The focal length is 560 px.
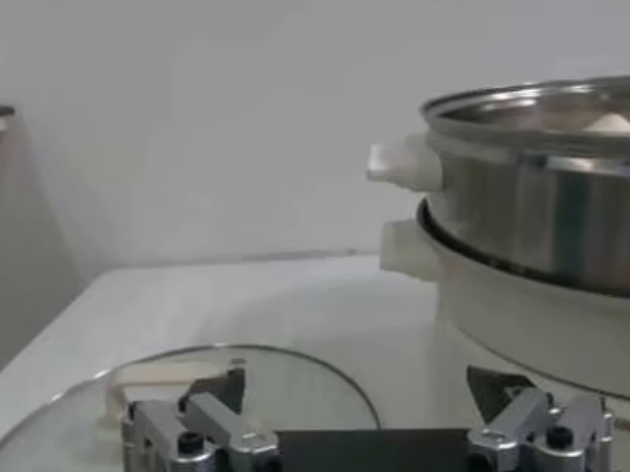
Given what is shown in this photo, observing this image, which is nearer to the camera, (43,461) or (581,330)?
(581,330)

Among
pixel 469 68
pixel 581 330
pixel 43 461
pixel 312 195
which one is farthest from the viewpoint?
pixel 312 195

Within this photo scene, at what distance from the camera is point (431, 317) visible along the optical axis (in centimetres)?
55.0

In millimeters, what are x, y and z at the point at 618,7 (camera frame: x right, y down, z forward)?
(343, -257, 618)

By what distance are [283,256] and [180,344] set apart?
0.227 m

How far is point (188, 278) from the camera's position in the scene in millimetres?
697

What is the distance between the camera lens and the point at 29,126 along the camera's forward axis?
27.40 inches

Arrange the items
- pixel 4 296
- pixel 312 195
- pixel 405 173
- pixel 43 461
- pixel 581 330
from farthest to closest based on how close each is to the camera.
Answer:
pixel 4 296
pixel 312 195
pixel 43 461
pixel 405 173
pixel 581 330

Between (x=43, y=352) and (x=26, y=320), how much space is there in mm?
268

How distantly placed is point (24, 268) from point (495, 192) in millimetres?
681

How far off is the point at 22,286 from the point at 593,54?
785 mm

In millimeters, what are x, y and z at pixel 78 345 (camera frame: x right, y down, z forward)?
(-235, 109, 555)

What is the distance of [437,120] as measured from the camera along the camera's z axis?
31.6cm

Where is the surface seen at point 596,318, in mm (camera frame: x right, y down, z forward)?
(134, 39, 259)

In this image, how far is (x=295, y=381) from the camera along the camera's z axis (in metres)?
0.457

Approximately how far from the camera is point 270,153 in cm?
69.5

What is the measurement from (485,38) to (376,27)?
126 mm

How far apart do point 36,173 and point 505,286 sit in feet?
2.070

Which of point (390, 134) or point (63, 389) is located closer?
point (63, 389)

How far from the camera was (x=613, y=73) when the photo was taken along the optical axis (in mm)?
642

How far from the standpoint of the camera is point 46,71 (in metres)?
0.674

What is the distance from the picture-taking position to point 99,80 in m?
0.675
